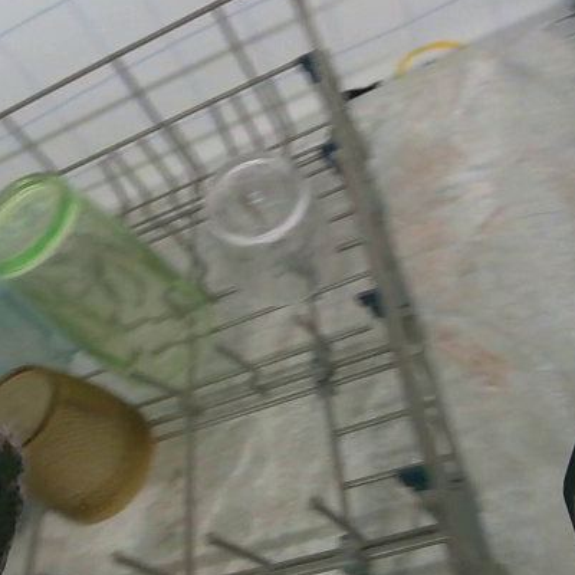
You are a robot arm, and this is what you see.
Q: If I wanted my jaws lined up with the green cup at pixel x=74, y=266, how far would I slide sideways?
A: 10.7 cm to the left, more or less.
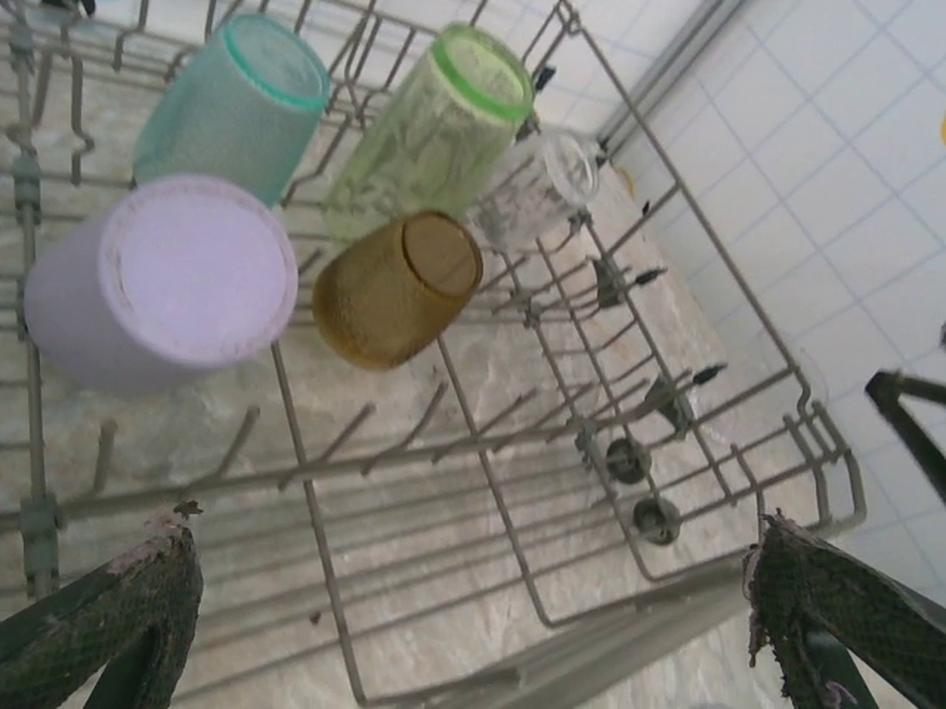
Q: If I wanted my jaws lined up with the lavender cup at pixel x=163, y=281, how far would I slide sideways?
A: 9.4 cm to the left, more or less.
